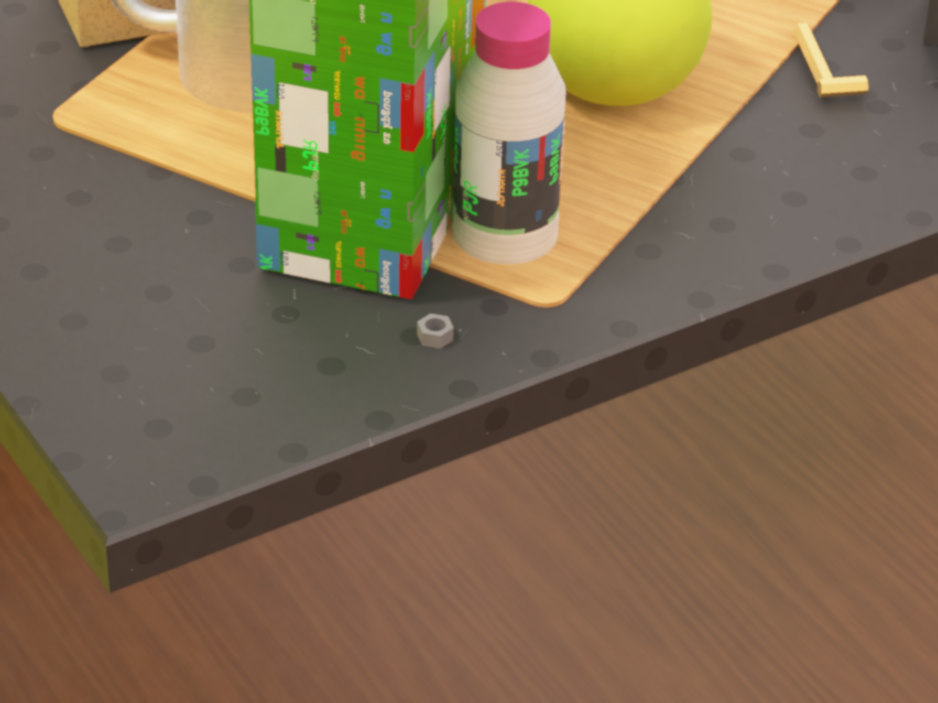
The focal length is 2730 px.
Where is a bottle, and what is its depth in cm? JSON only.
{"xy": [508, 138], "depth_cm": 109.1}
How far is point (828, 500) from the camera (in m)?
2.193
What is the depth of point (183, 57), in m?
1.217
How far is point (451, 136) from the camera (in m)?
1.119
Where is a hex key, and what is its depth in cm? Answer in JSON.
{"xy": [822, 70], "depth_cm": 123.7}
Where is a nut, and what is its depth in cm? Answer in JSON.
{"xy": [435, 330], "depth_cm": 109.8}
